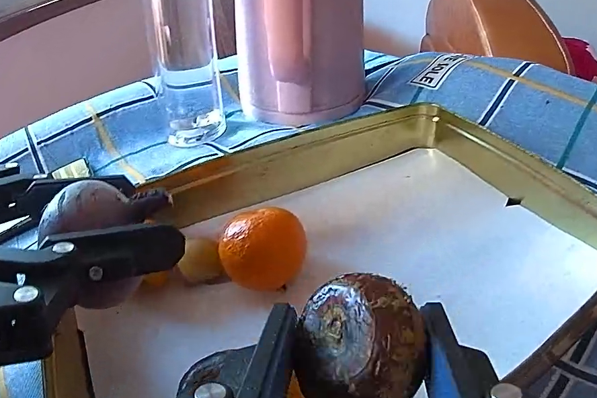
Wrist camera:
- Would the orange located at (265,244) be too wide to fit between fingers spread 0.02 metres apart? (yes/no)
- yes
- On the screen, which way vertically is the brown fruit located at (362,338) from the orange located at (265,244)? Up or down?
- down
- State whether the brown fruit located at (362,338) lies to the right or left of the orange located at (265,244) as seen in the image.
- right
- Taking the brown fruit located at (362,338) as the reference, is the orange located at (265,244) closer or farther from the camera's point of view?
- farther
